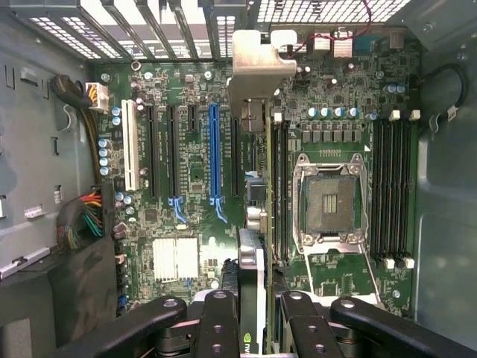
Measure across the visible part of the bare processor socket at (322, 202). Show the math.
Real size ≈ 7.5 cm
Endpoints: (292, 202), (364, 202)
Size in pixels = 364 - 292 = 72 px
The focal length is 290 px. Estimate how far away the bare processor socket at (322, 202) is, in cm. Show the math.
Depth = focal length · real size / size in pixels = 290 · 7.5 / 72 = 30.2 cm
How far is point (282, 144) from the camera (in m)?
0.293
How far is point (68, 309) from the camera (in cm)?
20.0
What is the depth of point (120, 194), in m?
0.289
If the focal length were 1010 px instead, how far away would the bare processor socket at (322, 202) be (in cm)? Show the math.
Depth = focal length · real size / size in pixels = 1010 · 7.5 / 72 = 105.2 cm
